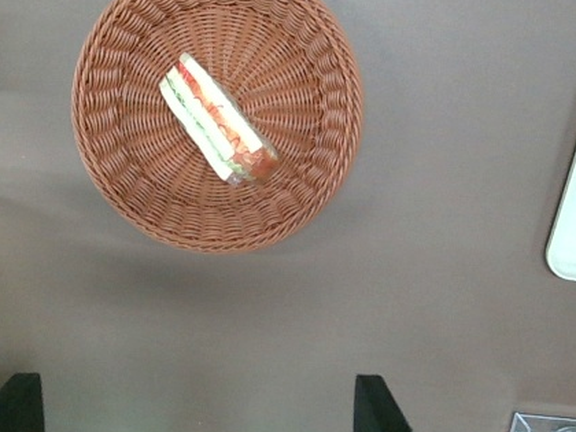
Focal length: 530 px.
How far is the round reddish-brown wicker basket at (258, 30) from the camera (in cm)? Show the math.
Physical span: about 29.1 cm
Edges: (73, 104), (361, 104)
Span in pixels = 361 - 73 = 288 px
Depth = focal length * physical span / span in pixels = 530 * 29.1 / 288 = 53.6 cm
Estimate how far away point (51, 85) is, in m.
0.586
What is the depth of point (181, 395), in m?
0.677
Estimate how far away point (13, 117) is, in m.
0.596
